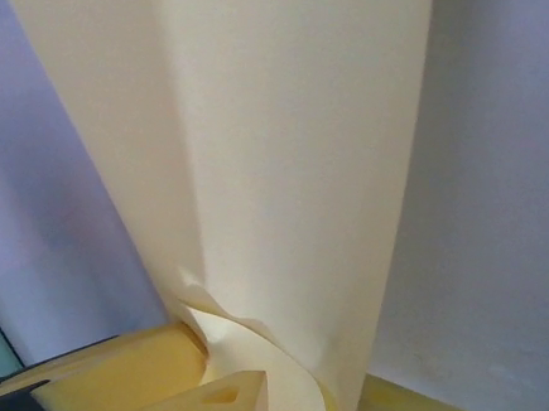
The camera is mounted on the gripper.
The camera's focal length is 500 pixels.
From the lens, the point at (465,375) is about 3 inches away.
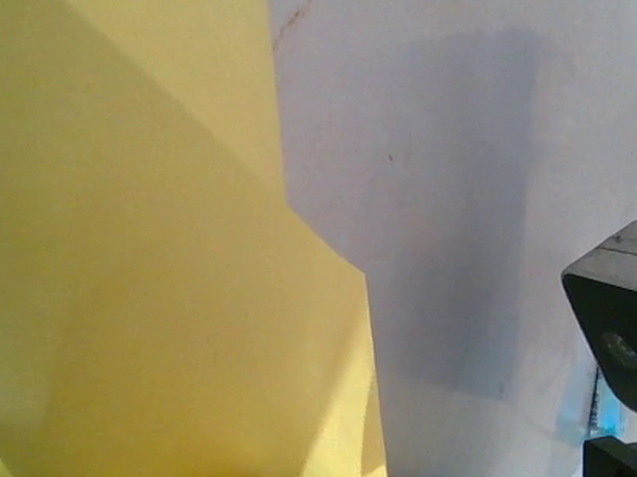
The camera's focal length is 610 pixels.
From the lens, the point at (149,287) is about 3 inches away.
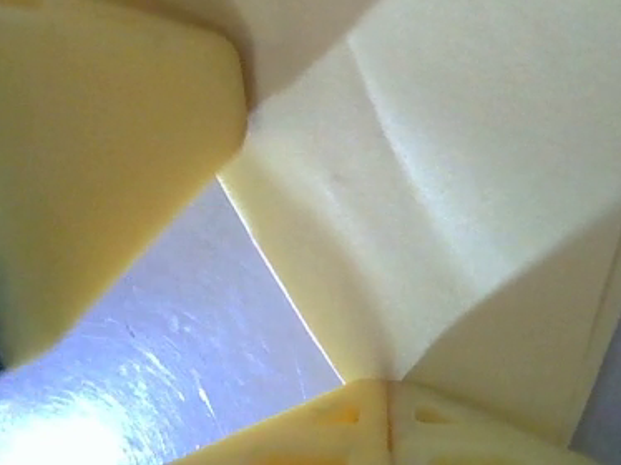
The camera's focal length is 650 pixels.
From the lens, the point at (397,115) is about 3 inches away.
